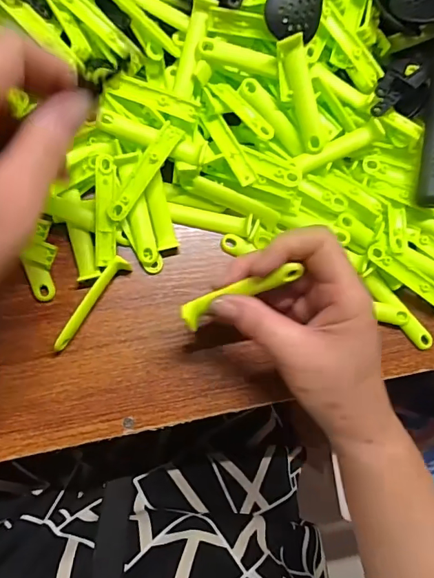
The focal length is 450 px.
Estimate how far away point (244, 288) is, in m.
0.27
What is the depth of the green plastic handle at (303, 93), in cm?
31.5
